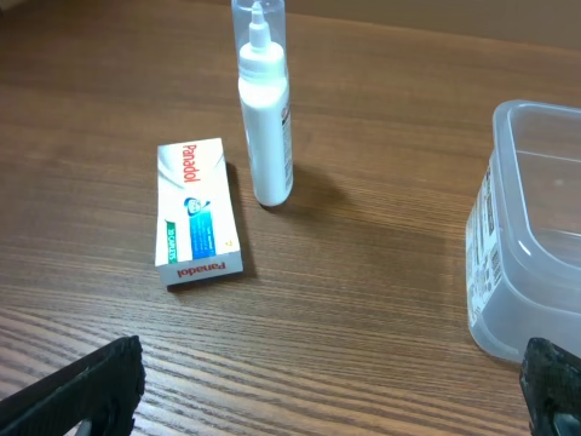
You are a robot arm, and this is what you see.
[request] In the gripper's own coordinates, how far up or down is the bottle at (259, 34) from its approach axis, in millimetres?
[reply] Up: 68mm
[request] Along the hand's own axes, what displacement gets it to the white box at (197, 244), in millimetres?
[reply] Left: 85mm, down: 50mm, forward: 142mm
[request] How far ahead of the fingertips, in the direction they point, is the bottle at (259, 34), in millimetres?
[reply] 171mm
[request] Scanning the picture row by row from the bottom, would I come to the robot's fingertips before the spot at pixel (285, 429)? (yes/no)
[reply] No
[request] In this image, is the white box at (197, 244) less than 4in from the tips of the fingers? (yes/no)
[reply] No
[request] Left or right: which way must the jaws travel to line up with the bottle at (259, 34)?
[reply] Left
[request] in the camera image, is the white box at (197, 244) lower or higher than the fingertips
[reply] Higher
